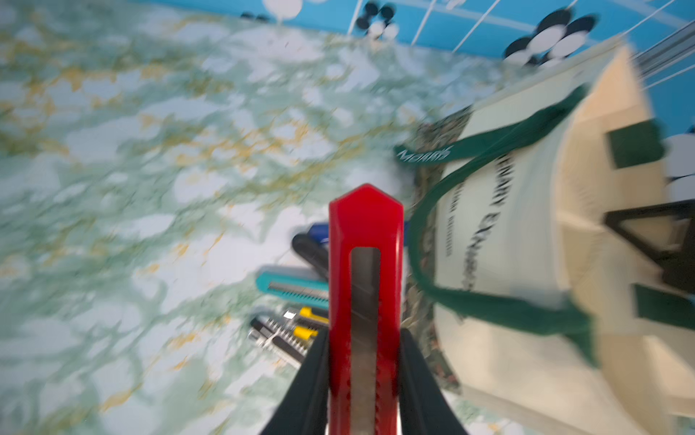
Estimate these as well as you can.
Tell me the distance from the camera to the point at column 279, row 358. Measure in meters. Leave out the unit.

0.281

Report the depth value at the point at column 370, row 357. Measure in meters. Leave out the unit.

0.082

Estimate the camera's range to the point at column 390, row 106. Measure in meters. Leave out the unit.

0.390

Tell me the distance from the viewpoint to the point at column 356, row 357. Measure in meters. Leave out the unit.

0.082

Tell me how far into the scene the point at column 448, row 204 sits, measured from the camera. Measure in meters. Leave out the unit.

0.258

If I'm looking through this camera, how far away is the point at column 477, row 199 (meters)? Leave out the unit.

0.230

